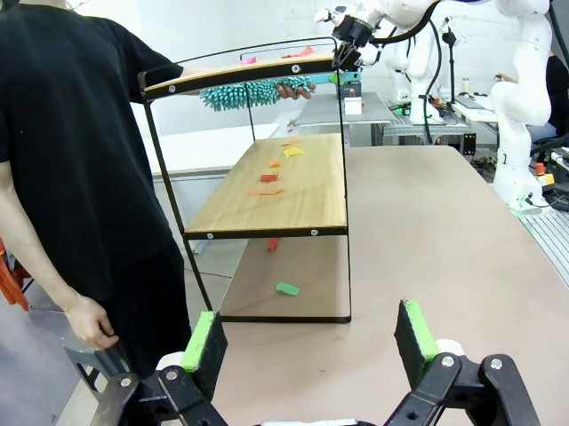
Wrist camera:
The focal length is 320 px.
sensor-to-point (412, 368) distance (centimetres) ... 10.6
point (100, 246) z distance from camera (centimetres) ... 52.9
range to point (127, 218) (centimetres) ... 59.5
how much farther point (125, 328) is than point (81, 181) (centimetres) ... 16.4
point (331, 115) distance from viewpoint (centimetres) ... 200.3
depth of point (268, 319) (centimetres) ... 45.2
